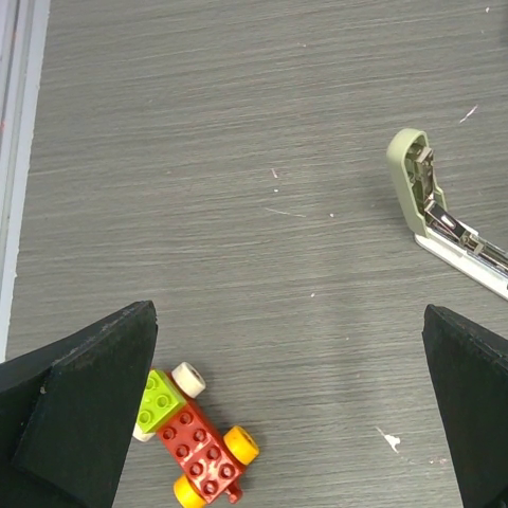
The stubby white stapler located at (447,238) within 0.3 metres of the fingers' ends? -> yep
